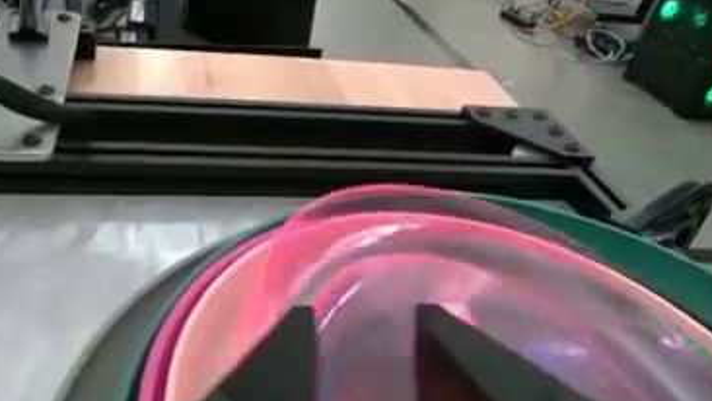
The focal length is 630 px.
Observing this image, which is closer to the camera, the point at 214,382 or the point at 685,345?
the point at 214,382

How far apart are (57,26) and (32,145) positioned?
0.15 m

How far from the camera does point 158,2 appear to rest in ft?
5.11

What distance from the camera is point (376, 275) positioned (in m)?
0.20

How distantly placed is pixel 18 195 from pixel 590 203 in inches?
11.20

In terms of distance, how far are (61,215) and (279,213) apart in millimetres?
98

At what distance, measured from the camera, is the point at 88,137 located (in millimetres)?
305

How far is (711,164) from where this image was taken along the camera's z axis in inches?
101.19

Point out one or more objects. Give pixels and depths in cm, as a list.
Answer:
- pink plate (458,279): 20.9 cm

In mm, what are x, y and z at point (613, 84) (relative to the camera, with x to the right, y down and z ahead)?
(1201, -538, 3127)

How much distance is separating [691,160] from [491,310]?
8.803 ft

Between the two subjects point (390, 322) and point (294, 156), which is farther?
point (294, 156)

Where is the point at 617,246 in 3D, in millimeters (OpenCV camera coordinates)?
(101, 18, 256)

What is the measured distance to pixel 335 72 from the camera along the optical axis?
0.46 metres

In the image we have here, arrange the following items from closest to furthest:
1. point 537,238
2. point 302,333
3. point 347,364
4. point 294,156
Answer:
point 302,333 < point 347,364 < point 537,238 < point 294,156

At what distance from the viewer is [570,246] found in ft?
0.79

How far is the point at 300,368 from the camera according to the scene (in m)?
0.08

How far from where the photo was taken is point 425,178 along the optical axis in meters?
0.33
